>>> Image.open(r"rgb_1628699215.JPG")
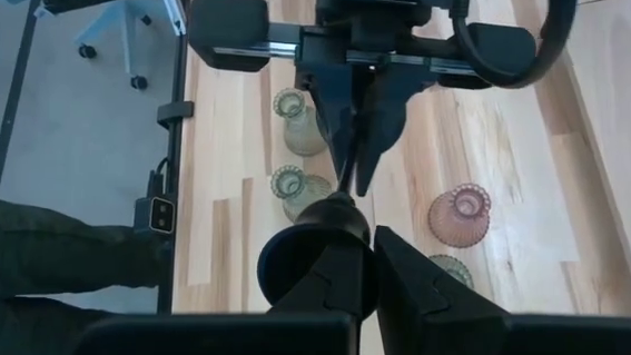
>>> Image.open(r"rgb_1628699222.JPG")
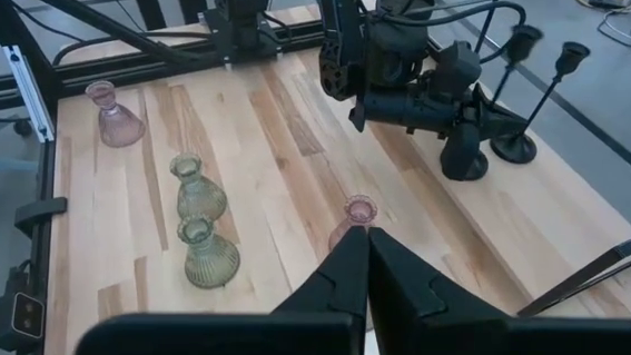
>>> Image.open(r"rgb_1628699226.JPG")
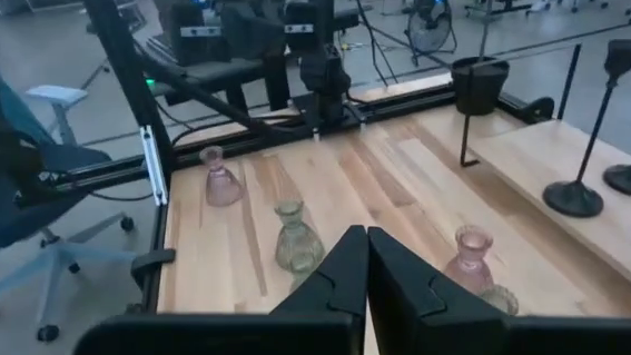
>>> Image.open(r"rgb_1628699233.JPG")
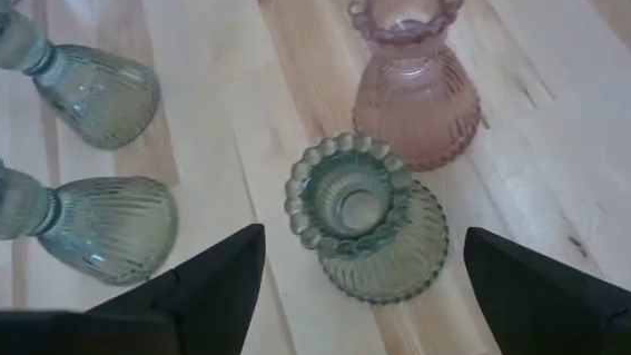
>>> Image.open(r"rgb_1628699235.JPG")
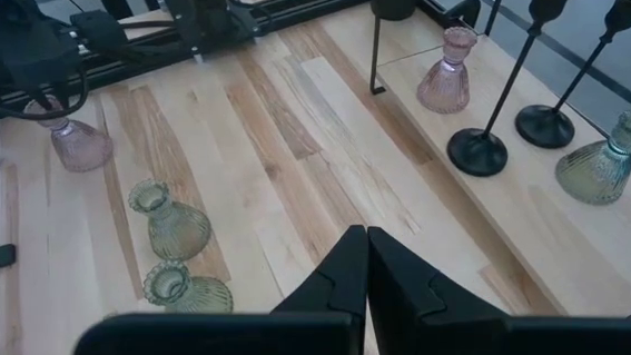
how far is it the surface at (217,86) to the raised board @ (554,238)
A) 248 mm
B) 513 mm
B

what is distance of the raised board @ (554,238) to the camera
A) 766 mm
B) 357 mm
B

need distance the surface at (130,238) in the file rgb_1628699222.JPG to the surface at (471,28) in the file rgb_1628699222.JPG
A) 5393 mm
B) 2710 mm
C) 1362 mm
B

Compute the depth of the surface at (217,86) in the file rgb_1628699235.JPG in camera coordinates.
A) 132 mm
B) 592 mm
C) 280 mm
B

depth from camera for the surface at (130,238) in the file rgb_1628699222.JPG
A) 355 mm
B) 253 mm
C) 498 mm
C

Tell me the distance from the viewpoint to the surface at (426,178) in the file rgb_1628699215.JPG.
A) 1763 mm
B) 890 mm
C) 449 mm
C

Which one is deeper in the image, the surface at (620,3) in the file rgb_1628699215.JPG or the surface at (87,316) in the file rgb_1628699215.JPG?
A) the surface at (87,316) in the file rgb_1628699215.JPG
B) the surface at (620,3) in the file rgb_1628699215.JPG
A

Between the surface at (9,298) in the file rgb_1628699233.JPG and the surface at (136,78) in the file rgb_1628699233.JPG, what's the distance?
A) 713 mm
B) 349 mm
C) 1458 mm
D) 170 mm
D

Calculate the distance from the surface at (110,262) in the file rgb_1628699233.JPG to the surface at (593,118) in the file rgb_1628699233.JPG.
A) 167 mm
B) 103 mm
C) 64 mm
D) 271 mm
D

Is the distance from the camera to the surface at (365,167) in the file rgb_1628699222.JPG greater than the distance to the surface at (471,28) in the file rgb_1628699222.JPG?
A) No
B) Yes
A

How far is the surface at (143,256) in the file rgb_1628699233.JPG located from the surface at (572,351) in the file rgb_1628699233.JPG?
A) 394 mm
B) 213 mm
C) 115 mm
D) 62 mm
B

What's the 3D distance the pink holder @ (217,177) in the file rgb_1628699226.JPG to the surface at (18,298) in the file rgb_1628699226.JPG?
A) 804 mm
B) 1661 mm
B

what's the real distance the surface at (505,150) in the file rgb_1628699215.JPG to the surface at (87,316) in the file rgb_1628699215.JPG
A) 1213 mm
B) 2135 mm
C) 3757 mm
A

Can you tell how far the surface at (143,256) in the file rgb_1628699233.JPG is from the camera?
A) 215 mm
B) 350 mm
A

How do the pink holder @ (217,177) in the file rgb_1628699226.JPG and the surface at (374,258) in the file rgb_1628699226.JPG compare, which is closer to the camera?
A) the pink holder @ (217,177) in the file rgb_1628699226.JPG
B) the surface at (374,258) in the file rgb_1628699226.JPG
B

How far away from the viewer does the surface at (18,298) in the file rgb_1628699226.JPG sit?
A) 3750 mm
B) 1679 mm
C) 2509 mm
B

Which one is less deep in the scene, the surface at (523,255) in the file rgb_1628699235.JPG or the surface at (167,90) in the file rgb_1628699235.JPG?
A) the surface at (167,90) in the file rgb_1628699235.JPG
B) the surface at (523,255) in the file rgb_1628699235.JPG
B

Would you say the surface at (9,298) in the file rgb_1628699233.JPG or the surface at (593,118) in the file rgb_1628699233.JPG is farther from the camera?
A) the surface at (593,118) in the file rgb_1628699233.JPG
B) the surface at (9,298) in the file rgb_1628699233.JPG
B

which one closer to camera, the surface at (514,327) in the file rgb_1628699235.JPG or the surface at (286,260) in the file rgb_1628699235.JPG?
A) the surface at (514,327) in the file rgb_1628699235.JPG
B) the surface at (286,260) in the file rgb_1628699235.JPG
A

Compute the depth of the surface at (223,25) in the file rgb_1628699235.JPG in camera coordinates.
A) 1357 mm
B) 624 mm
B

